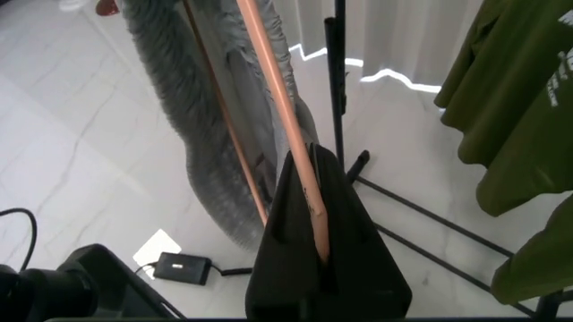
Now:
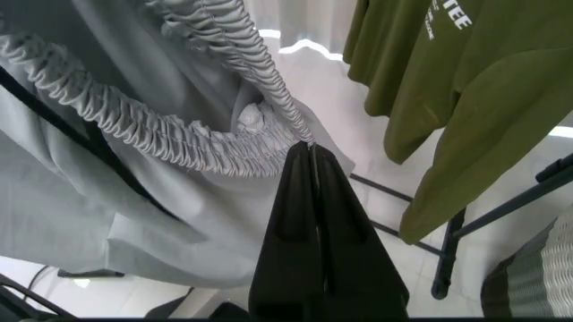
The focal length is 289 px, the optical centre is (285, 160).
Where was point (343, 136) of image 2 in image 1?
[423, 172]
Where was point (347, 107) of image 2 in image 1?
[429, 142]
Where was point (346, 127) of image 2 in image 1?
[427, 162]
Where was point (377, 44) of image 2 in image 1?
[480, 95]
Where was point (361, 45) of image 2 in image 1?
[460, 94]
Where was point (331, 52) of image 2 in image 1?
[414, 82]
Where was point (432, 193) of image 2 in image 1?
[541, 260]
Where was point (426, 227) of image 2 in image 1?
[529, 292]
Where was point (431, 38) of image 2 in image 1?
[554, 104]
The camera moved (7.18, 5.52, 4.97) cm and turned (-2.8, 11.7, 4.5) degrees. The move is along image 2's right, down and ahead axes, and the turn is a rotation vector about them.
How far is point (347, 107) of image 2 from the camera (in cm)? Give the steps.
Match in image 1: (429, 142)
Lens distortion: small
Without the rotation = (429, 142) rotated by (2.8, -11.7, -4.5) degrees = (360, 121)
Disparity in y = 121 - 107 = 14 px
Pixels from centre = 121 - 160 = -39 px
Depth = (focal length * move down - pixels from centre * move ahead) / disparity = (289 * 5.52 - (-39) * 4.97) / 14 = (1595.28 - (-193.83)) / 14 = 1789.11 / 14 = 127.8 cm
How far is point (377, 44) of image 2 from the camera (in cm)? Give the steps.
Match in image 1: (480, 95)
Lens distortion: small
Without the rotation = (480, 95) rotated by (2.8, -11.7, -4.5) degrees = (400, 76)
Disparity in y = 76 - 44 = 32 px
Pixels from centre = 76 - 160 = -84 px
Depth = (focal length * move down - pixels from centre * move ahead) / disparity = (289 * 5.52 - (-84) * 4.97) / 32 = (1595.28 - (-417.48)) / 32 = 2012.76 / 32 = 62.9 cm
